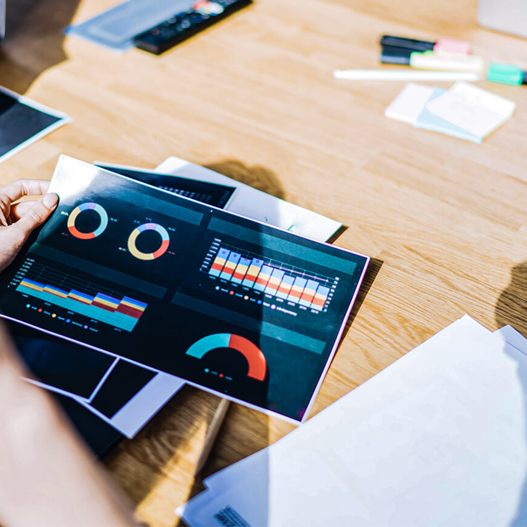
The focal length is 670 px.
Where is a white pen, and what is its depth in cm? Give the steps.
Position in the image: (404, 75)
Edge pixels: (335, 73), (477, 77)
Size in pixels = √((477 - 335)² + (77 - 73)²) = 142 px
True size ≈ 16.1 cm
Distance = focal length · true size / size in pixels = 670 · 16.1 / 142 = 76.0 cm
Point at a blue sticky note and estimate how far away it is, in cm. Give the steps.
Position in the image: (441, 123)
Edge pixels: (423, 110), (480, 143)
Size in pixels = √((480 - 423)² + (143 - 110)²) = 66 px
True size ≈ 6.8 cm
Distance = focal length · true size / size in pixels = 670 · 6.8 / 66 = 69.0 cm
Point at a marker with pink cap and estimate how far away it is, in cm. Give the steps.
Position in the image: (415, 45)
Edge pixels: (380, 50), (471, 46)
Size in pixels = √((471 - 380)² + (50 - 46)²) = 91 px
True size ≈ 10.5 cm
Distance = focal length · true size / size in pixels = 670 · 10.5 / 91 = 77.3 cm
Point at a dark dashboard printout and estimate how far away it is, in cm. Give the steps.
Position in the image: (184, 288)
Edge pixels: (27, 243), (338, 336)
Size in pixels = √((338 - 27)² + (336 - 243)²) = 325 px
True size ≈ 24.5 cm
Distance = focal length · true size / size in pixels = 670 · 24.5 / 325 = 50.5 cm
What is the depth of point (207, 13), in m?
0.857
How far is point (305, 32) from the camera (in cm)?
83.8
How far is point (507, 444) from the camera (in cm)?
44.3
